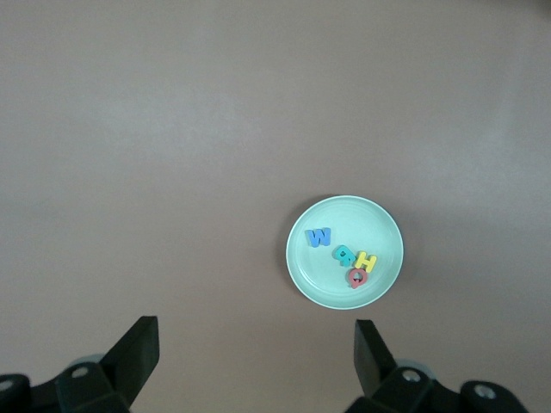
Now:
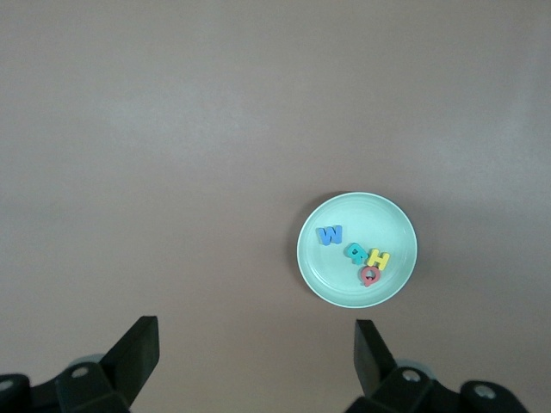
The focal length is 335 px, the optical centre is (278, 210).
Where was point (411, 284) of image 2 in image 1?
[397, 286]
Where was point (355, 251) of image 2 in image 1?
[343, 253]
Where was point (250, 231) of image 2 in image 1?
[241, 232]
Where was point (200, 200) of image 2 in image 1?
[191, 200]
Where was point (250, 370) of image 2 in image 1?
[237, 370]
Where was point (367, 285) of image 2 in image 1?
[354, 287]
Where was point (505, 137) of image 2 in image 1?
[489, 145]
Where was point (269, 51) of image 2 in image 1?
[263, 56]
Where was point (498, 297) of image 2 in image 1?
[480, 300]
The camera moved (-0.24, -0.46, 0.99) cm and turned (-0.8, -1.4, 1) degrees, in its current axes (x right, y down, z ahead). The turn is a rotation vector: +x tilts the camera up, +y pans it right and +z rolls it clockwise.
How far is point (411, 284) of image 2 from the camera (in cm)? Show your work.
Match in image 1: (397, 286)
Lens distortion: small
With the camera's turn undone = (397, 286) rotated by (0.8, 1.4, -1) degrees = (407, 280)
Disparity in x = 407 - 411 = -4 px, too small to triangulate
Depth ≈ 58.9 cm
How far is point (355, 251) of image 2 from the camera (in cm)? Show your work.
Match in image 1: (343, 253)
Lens distortion: small
With the camera's turn undone = (343, 253) rotated by (0.8, 1.4, -1) degrees = (352, 247)
Disparity in y = 247 - 251 = -4 px, too small to triangulate
Depth ≈ 57.6 cm
